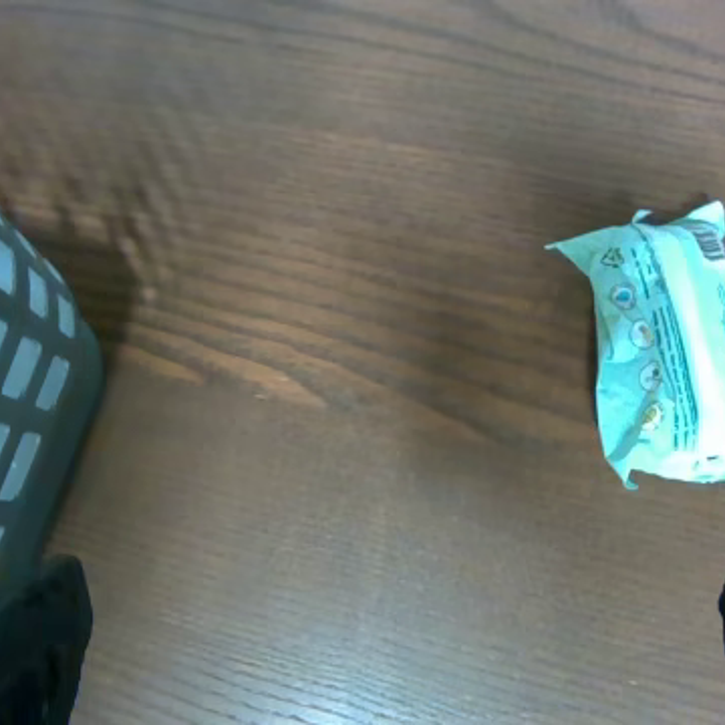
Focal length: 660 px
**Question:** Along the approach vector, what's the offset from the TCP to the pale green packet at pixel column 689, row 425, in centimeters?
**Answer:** 14.1

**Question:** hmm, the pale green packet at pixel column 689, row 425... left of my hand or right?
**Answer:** right

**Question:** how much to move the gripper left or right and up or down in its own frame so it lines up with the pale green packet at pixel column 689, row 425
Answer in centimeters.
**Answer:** right: 10.9 and down: 5.8

